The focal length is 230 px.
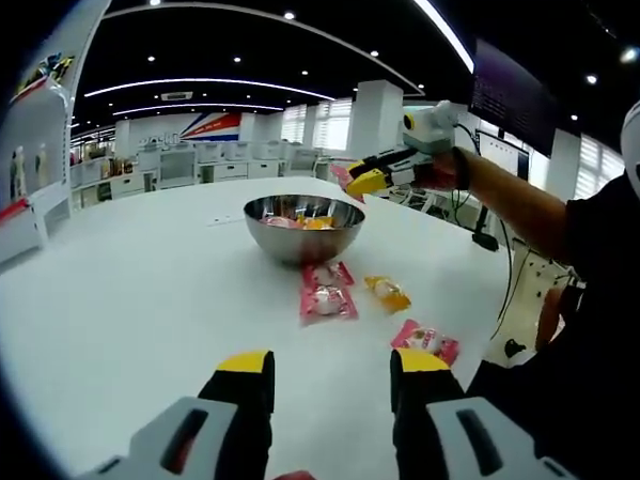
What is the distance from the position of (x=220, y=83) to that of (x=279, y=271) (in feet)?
20.45

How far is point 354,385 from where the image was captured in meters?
0.18

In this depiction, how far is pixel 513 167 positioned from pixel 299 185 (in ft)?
3.41

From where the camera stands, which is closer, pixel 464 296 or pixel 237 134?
pixel 464 296

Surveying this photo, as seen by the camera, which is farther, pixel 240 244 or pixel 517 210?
pixel 240 244

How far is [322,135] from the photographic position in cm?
563.3

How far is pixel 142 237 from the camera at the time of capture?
0.41 m

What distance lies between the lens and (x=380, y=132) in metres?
3.87

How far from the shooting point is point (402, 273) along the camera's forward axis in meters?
0.38

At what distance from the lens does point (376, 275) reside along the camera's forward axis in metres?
0.37

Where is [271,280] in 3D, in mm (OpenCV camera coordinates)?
(-72, 60, 329)

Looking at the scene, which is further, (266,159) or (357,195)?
(266,159)

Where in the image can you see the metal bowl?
[305,227]

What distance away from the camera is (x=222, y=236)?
0.45m

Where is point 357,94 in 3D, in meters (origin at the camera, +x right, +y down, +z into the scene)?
(0.744, -3.083, 4.014)

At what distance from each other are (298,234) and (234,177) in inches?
91.60

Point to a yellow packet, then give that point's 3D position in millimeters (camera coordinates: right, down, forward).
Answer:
(387,294), at (92, 75, 294)

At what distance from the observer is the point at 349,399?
163 millimetres

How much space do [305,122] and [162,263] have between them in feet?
21.19
